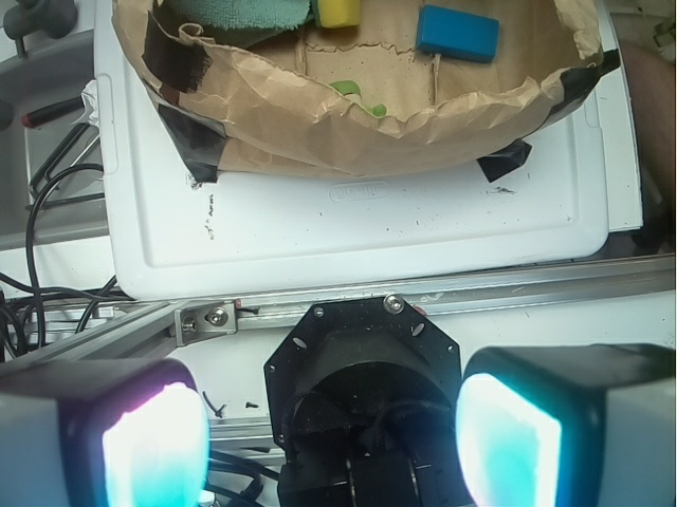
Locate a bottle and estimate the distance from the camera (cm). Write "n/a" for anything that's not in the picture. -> n/a
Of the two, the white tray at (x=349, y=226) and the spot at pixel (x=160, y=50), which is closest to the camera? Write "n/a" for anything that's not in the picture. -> The spot at pixel (x=160, y=50) is nearer the lens.
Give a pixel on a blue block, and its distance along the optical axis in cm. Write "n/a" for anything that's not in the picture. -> (x=458, y=33), 27 centimeters
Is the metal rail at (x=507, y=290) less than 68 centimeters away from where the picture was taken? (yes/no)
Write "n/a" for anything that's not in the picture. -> yes
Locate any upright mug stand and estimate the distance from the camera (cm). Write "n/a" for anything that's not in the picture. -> n/a
